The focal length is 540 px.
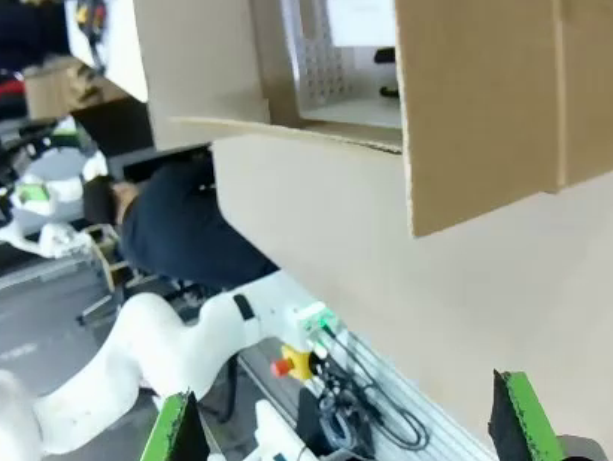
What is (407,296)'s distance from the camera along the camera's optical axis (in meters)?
0.639

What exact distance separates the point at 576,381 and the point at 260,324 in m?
0.637

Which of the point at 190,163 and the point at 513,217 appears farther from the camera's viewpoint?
the point at 190,163

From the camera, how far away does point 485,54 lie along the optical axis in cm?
26.4

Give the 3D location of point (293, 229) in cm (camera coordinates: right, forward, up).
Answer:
(-2.1, 83.1, 0.3)

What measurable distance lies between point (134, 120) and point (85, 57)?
113.1 centimetres

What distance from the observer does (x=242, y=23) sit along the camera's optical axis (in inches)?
22.07

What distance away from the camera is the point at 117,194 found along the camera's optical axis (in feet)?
8.908

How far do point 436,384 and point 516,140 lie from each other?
424mm

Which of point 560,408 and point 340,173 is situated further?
point 340,173

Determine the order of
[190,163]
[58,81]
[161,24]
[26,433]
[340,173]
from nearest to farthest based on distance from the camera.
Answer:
[161,24]
[340,173]
[26,433]
[190,163]
[58,81]

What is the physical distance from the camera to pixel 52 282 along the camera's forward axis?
580.7 cm

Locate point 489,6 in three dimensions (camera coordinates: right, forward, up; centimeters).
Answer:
(9.4, 25.8, 11.9)

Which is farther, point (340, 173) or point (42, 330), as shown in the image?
point (42, 330)

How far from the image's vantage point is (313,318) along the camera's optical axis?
3.357 ft

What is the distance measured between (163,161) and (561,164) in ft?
9.101

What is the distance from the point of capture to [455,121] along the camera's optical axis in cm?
26.6

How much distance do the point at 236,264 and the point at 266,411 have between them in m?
0.919

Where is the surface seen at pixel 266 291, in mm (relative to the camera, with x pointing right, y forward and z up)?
(-76, 1013, -114)

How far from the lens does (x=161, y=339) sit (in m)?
0.894

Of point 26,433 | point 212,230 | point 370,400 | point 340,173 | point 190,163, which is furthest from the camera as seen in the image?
point 190,163

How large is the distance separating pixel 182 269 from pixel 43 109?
362.6 cm

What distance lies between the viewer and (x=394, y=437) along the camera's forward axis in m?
1.016
